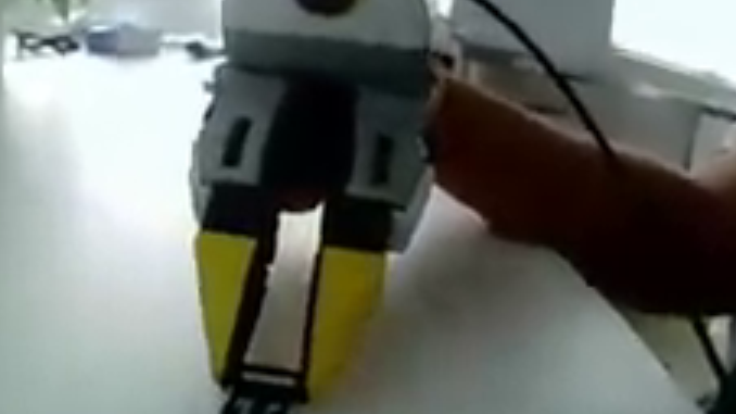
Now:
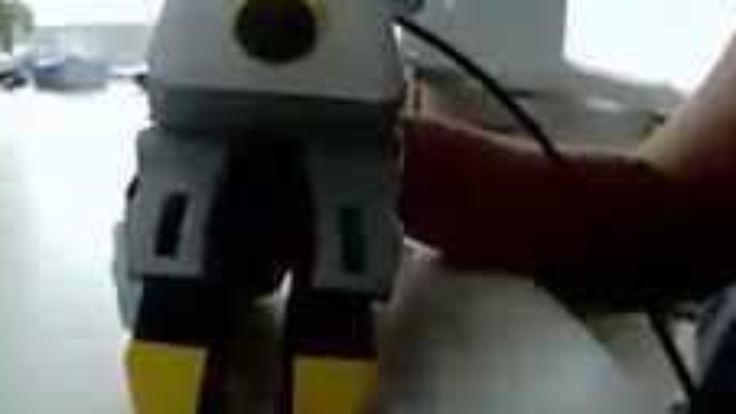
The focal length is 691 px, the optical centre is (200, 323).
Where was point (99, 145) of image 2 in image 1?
[149, 111]
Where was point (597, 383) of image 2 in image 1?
[603, 350]
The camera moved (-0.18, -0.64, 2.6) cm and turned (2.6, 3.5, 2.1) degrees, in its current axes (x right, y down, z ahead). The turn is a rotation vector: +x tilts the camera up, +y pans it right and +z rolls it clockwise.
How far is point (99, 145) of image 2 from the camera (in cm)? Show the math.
Match in image 1: (149, 111)
Lens distortion: too large to triangulate
Depth by eye ≈ 63.8 cm
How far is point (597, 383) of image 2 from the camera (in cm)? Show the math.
Match in image 1: (603, 350)
Lens distortion: too large to triangulate
Depth by eye ≈ 24.0 cm
